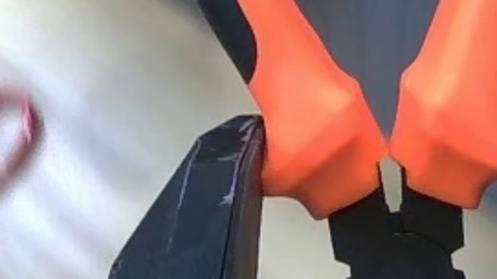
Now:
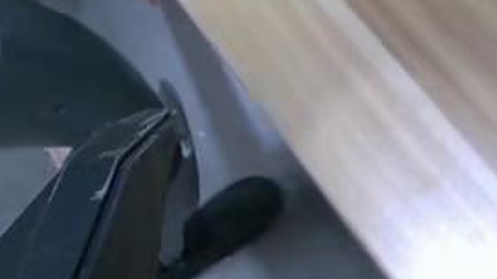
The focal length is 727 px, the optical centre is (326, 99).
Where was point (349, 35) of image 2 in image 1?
out of view
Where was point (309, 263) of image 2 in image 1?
out of view
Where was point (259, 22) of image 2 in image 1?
out of view
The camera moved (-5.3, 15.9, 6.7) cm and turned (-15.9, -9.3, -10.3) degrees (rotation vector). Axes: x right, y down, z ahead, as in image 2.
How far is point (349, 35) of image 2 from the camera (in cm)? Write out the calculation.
Same point in image 1: out of view, so can't triangulate
Depth: about 29.8 cm
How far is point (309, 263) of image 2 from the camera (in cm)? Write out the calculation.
Same point in image 1: out of view, so can't triangulate
Depth: about 86.7 cm
